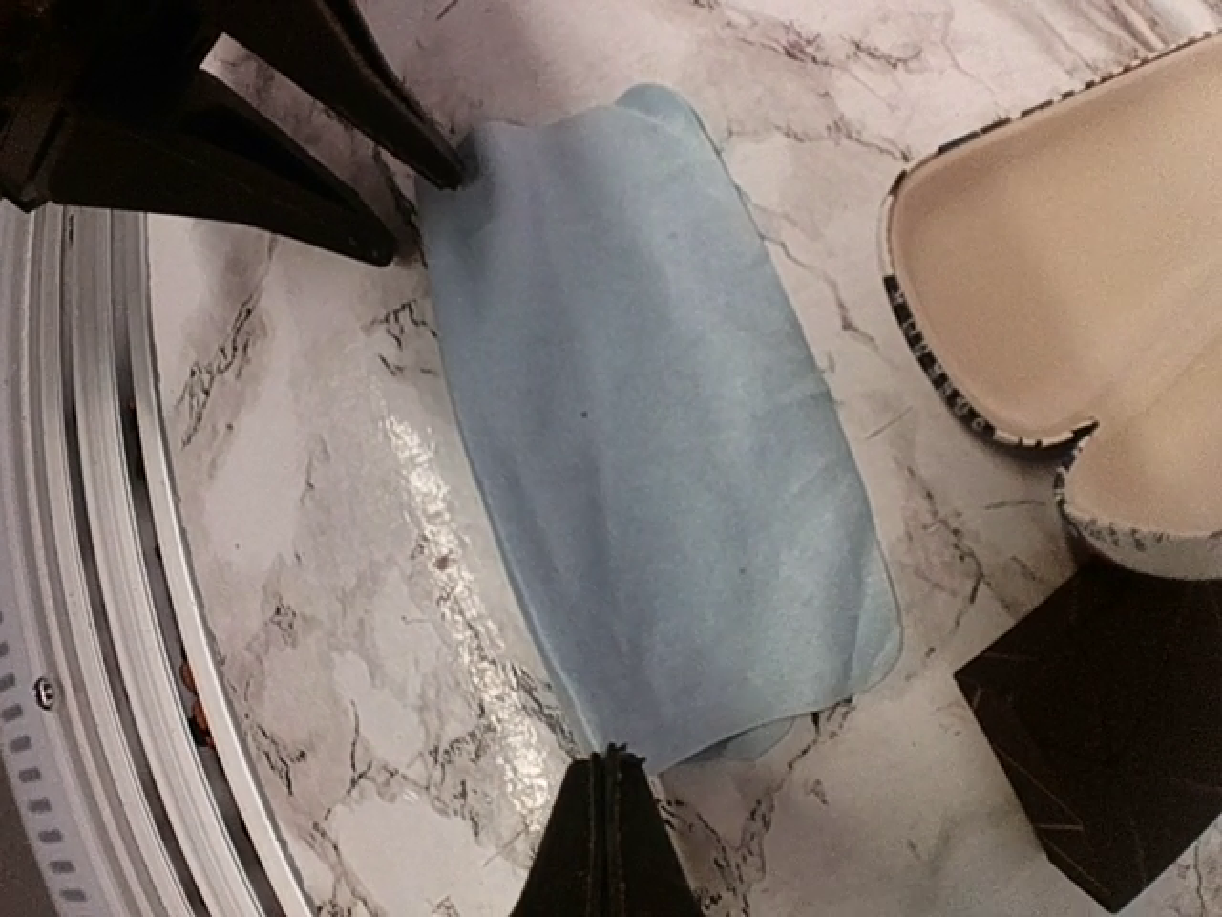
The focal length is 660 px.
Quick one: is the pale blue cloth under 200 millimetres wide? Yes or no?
yes
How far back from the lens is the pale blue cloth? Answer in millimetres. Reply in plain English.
About 124 millimetres from the camera.
